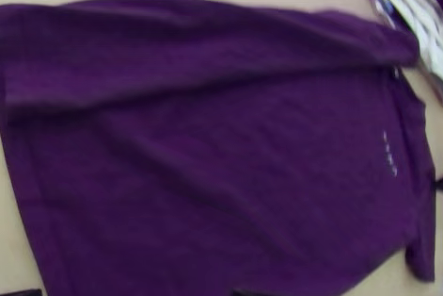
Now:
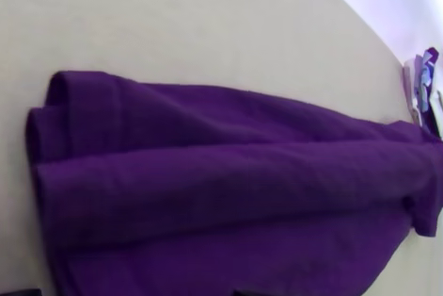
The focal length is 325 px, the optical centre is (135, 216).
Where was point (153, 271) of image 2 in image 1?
[30, 71]
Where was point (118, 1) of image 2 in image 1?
out of view
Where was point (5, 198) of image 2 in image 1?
out of view
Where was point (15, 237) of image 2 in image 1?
out of view
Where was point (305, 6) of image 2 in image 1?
out of view
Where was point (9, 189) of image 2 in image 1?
out of view
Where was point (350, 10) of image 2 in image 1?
out of view
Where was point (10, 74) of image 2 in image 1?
out of view
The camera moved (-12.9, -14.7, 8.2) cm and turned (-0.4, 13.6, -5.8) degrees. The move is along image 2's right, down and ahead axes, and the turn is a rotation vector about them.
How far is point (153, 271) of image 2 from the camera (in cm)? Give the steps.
Same point in image 1: (30, 71)
Lens distortion: too large to triangulate
Depth ~ 12.3 cm
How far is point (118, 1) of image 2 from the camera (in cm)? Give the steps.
Same point in image 1: out of view, so can't triangulate
Depth ~ 14.5 cm
